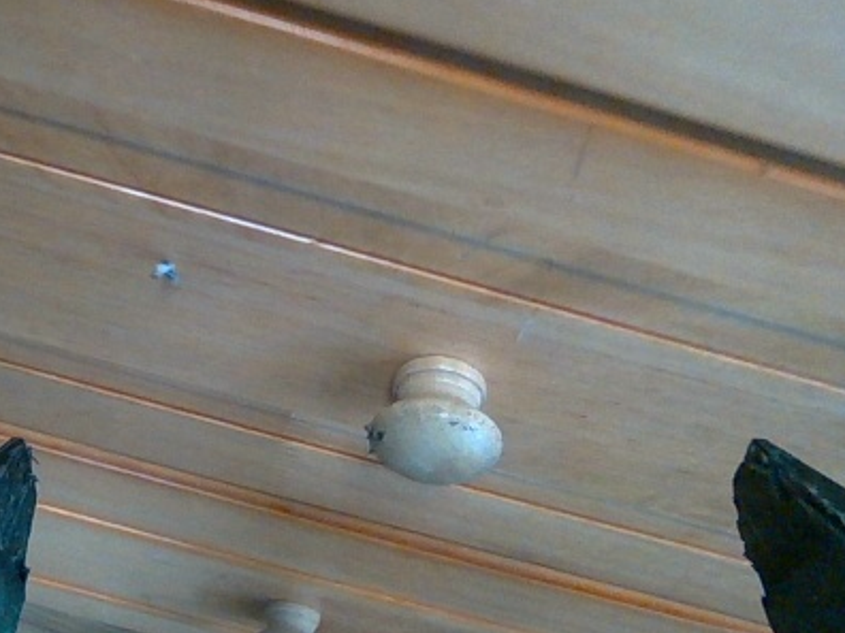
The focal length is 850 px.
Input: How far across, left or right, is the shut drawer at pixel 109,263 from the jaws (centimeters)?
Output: 4.4 left
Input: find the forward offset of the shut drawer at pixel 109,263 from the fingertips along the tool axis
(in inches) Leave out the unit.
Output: 2.6
